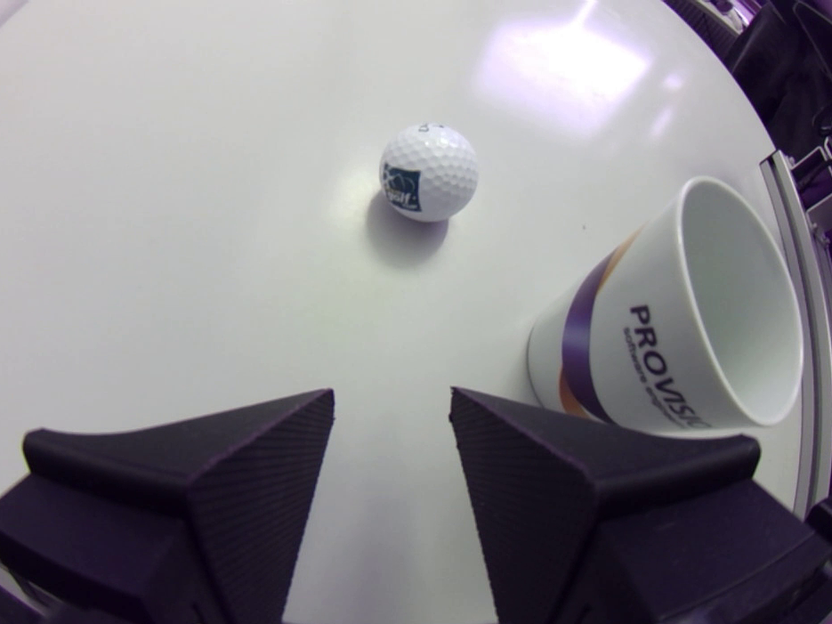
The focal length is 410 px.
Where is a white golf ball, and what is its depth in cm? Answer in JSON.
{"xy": [428, 166], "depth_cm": 14.9}
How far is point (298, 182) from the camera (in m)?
0.183
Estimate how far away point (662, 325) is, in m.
0.087
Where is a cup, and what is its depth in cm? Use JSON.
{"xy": [666, 354], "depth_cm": 8.8}
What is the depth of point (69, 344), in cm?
13.6
